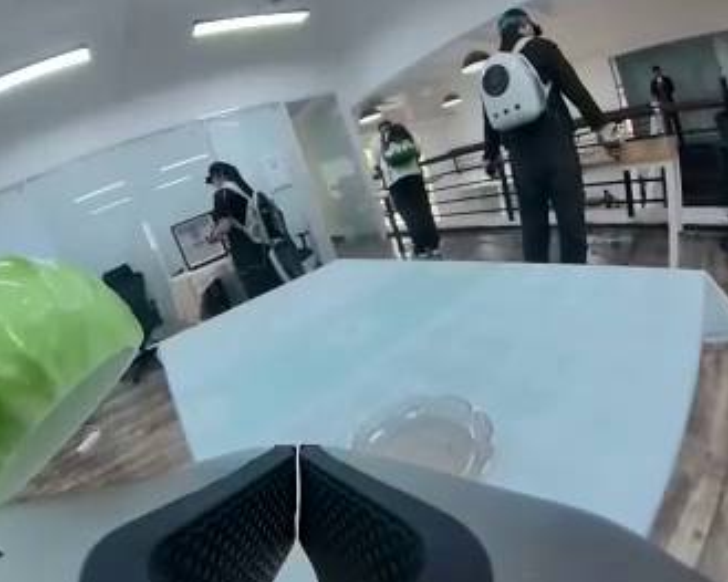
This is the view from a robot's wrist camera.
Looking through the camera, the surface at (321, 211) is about 3.94 m away.
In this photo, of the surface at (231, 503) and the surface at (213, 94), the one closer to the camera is the surface at (231, 503).
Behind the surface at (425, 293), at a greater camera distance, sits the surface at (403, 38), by 2.32 m.
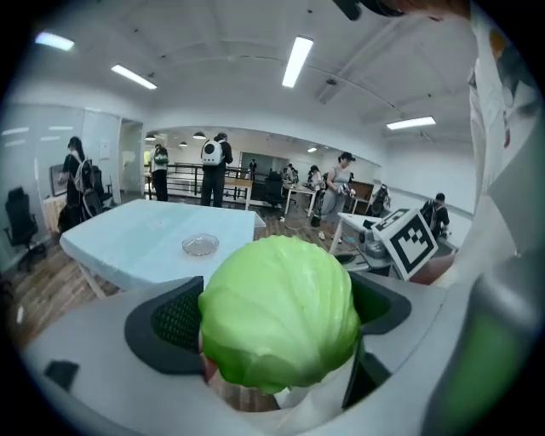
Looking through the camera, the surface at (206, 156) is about 1.73 m away.
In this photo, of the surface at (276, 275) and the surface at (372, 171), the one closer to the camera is the surface at (276, 275).
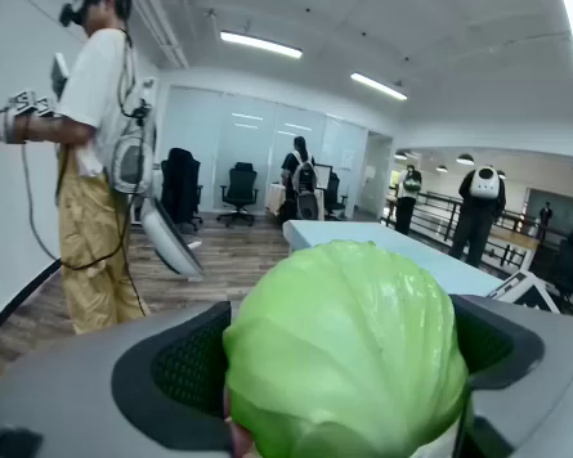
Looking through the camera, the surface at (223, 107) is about 3.14 m away.
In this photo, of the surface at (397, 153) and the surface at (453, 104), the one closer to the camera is the surface at (453, 104).
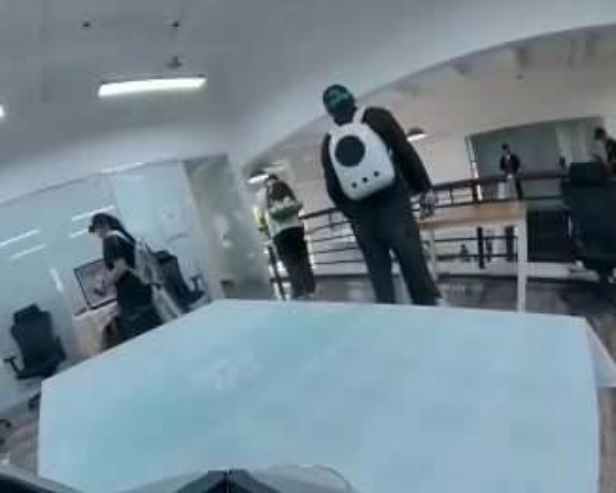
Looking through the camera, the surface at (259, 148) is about 3.98 m away.
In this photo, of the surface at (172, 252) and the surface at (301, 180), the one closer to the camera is the surface at (172, 252).
